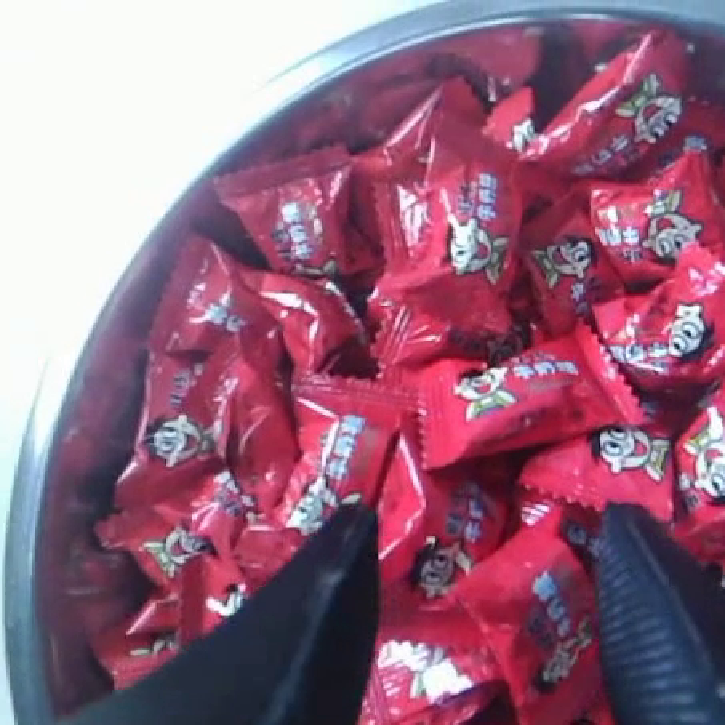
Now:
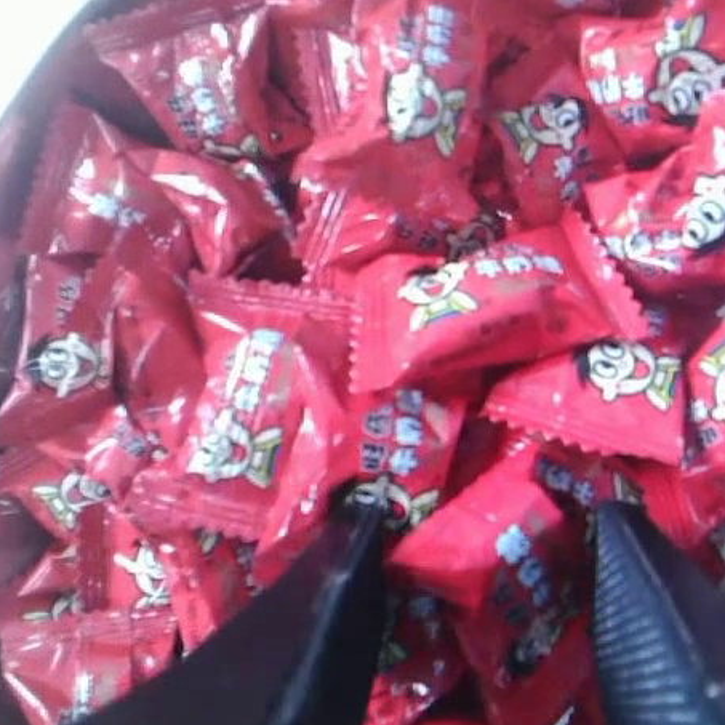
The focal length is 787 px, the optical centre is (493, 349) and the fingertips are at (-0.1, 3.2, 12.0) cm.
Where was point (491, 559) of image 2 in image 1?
[528, 596]
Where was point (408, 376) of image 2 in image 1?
[465, 456]
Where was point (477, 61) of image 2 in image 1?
[516, 215]
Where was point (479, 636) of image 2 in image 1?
[515, 657]
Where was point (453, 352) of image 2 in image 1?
[498, 437]
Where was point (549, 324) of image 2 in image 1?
[570, 414]
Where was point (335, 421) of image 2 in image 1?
[406, 489]
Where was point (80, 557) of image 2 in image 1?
[182, 601]
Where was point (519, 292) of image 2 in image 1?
[547, 390]
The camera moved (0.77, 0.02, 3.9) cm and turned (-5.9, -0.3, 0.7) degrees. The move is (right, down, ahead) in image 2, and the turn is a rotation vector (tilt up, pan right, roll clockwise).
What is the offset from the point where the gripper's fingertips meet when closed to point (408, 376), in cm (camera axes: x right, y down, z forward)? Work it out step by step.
In image 1: (465, 456)
Lens distortion: small
With the camera's turn undone = (465, 456) rotated by (5.9, 0.3, -0.7) degrees = (470, 375)
Shift in x = 470 − 408 = 62 px
Pixels from centre = 470 − 493 = -23 px
Depth = (focal length × move right − pixels from centre × move ahead) / shift = (787 × 0.77 − (-23) × 3.9) / 62 = (605.99 − (-89.7)) / 62 = 695.69 / 62 = 11.2 cm
Right of the camera = (x − centre x) × depth / focal length = (408 − 493) × 11.2 / 787 = -1.2 cm
Down from the camera = (y − centre y) × depth / focal length = (376 − 349) × 11.2 / 787 = 0.4 cm
From the fingertips = (right, down, depth) − fingertips = (-1.2, 0.4, 11.2) − (-0.1, 3.2, 12.0) = (-1.1, -2.8, -0.8) cm
If I closed now, would that point be between the fingertips? no
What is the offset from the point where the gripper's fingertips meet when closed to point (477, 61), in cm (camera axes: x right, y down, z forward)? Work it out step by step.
In image 1: (516, 215)
Lens distortion: small
With the camera's turn undone = (516, 215) rotated by (5.9, 0.3, -0.7) degrees = (519, 129)
Shift in y = 129 − 61 = 68 px
Pixels from centre = 129 − 349 = -220 px
Depth = (focal length × move down − pixels from centre × move ahead) / shift = (787 × 0.02 − (-220) × 3.9) / 68 = (15.74 − (-858)) / 68 = 873.74 / 68 = 12.8 cm
Right of the camera = (x − centre x) × depth / focal length = (477 − 493) × 12.8 / 787 = -0.3 cm
Down from the camera = (y − centre y) × depth / focal length = (61 − 349) × 12.8 / 787 = -4.7 cm
From the fingertips = (right, down, depth) − fingertips = (-0.3, -4.7, 12.8) − (-0.1, 3.2, 12.0) = (-0.2, -7.9, 0.8) cm
If I closed now, would that point be between the fingertips? no
